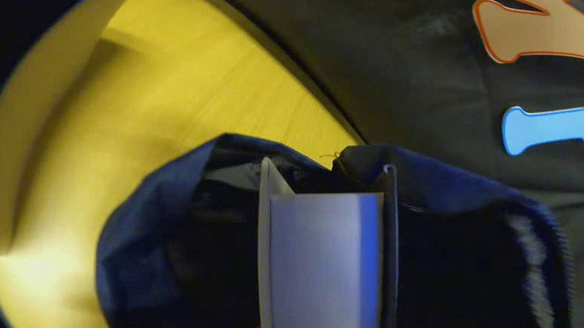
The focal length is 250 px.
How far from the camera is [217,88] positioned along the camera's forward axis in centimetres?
33.2

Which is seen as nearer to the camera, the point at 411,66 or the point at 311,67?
the point at 411,66

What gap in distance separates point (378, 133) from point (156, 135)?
40.2 cm

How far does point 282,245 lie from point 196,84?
0.321 m

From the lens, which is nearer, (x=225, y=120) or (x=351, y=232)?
(x=351, y=232)

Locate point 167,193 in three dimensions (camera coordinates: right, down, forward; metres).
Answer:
(-0.084, 0.018, 0.145)

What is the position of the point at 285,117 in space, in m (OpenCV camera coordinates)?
(-0.012, -0.091, 0.414)

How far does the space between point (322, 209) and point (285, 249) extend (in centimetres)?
1.6

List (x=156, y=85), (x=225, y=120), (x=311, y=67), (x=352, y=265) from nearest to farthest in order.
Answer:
(x=352, y=265) < (x=156, y=85) < (x=225, y=120) < (x=311, y=67)

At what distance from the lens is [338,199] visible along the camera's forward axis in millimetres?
66

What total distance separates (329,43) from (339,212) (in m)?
0.360

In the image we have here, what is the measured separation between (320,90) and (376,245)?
47.1cm

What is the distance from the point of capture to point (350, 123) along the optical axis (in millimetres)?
513

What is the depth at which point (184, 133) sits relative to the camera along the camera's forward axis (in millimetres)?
288

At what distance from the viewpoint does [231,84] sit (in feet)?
1.147

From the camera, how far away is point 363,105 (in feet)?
1.408

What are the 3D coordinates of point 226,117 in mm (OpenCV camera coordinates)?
(-94, -77, 336)

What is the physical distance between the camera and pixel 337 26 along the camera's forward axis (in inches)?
11.87

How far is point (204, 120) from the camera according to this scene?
31.1 cm

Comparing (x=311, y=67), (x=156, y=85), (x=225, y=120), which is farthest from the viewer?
(x=311, y=67)

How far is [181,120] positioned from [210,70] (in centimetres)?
10.4

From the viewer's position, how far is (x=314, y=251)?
2.41 inches

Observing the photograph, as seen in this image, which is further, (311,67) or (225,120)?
(311,67)
